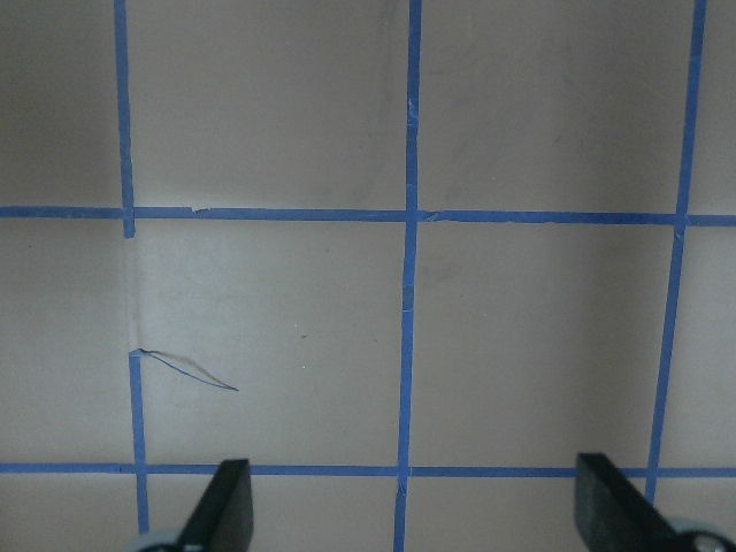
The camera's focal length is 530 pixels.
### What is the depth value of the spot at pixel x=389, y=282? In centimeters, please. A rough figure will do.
approx. 48 centimeters

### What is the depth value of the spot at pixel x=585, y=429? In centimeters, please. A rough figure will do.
approx. 50 centimeters

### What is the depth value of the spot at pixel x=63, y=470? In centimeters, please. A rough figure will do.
approx. 50 centimeters

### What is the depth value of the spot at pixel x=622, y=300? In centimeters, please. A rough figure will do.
approx. 48 centimeters

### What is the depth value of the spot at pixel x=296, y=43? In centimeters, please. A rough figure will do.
approx. 44 centimeters

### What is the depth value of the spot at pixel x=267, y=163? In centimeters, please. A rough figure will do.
approx. 46 centimeters

